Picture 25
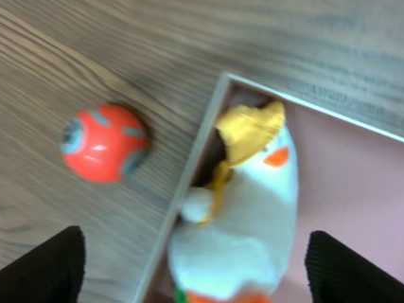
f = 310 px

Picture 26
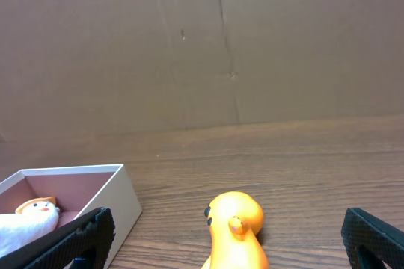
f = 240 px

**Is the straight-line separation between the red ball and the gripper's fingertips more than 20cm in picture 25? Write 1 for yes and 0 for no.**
0

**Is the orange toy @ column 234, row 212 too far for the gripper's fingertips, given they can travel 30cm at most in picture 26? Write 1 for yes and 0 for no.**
0

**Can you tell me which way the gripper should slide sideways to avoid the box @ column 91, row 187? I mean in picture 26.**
right

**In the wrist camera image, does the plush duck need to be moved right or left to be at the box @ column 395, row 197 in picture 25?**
right

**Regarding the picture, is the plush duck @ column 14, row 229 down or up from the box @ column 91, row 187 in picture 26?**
down

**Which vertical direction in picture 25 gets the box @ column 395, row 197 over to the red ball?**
up

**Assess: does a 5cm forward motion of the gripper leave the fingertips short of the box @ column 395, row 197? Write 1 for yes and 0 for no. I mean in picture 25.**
1

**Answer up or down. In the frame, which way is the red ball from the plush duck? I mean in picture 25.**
up

